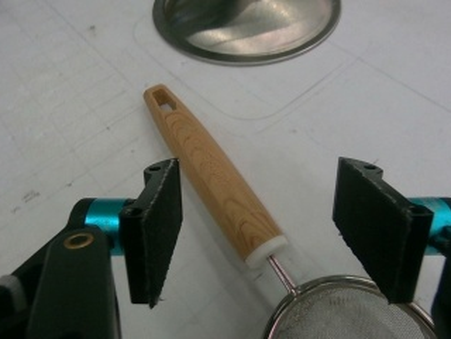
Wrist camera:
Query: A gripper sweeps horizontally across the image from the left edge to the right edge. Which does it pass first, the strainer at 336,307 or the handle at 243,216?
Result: the handle
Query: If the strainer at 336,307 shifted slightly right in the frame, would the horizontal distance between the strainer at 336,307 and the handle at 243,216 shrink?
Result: no
